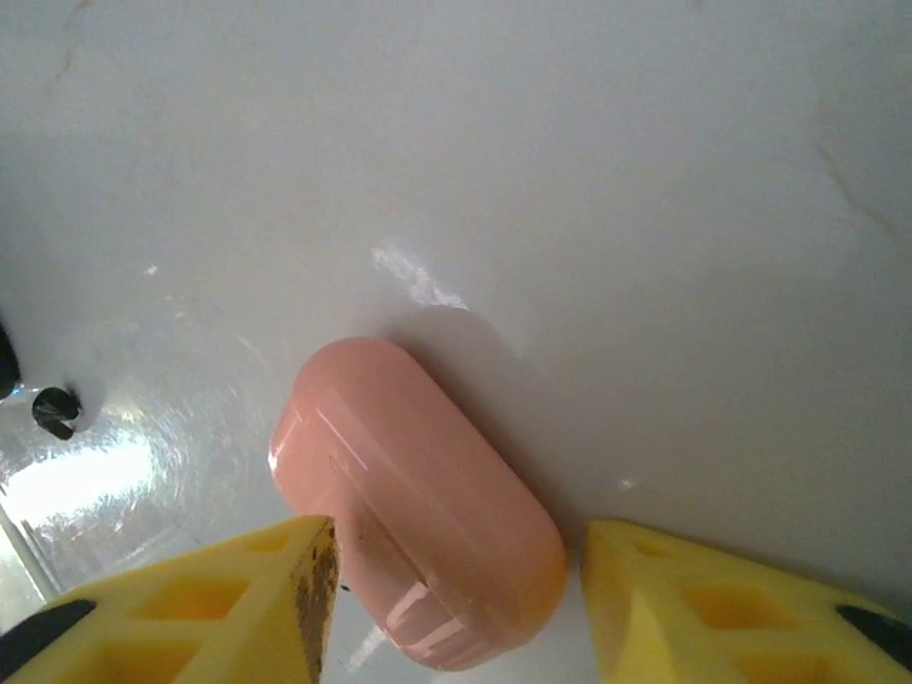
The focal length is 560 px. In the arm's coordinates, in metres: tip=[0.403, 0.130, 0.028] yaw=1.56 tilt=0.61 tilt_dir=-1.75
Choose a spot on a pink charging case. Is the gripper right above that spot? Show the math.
Pink charging case: at (419, 498)
Where the gripper would land: (461, 542)
Error right in the picture ~ -0.002 m
Error up in the picture ~ 0.014 m
Picture right, in the arm's axes = (cos(yaw), sin(yaw)) = (cos(1.56), sin(1.56)) = (0.011, 1.000)
Picture up, in the arm's axes = (-sin(yaw), cos(yaw)) = (-1.000, 0.011)
Move = error right * picture right + error up * picture up = -0.002 * (0.011, 1.000) + 0.014 * (-1.000, 0.011) = (-0.014, -0.002) m
Target = tip + move = (0.403, 0.130) + (-0.014, -0.002) = (0.389, 0.128) m
Distance to move = sqrt((-0.014)**2 + (-0.002)**2) = 0.014 m
Lined up (within 0.02 m)? 0.014 < 0.02, so yes
